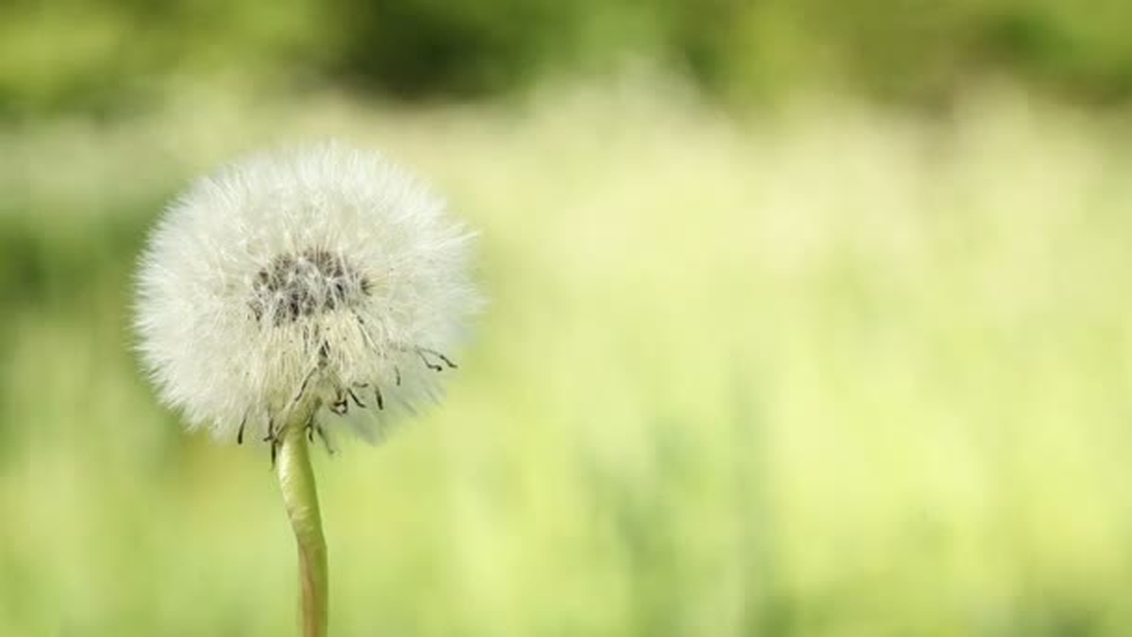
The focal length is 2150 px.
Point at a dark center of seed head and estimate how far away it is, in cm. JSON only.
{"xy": [306, 285], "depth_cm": 27.9}
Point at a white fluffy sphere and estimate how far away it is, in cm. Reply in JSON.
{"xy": [304, 293], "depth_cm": 27.9}
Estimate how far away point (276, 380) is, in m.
0.271
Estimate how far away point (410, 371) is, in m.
0.282
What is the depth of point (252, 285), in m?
0.281
